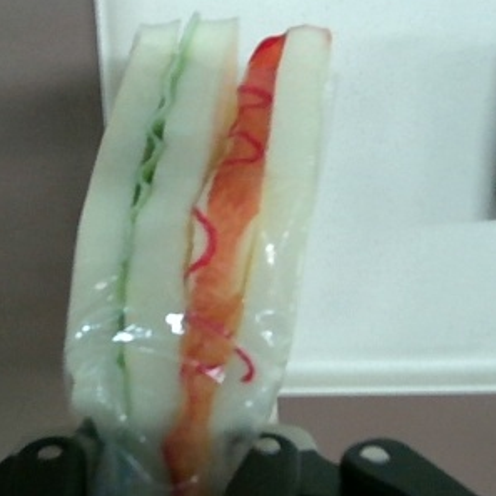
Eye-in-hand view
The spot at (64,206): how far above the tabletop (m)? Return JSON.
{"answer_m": 0.000}
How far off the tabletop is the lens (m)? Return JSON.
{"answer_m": 0.271}
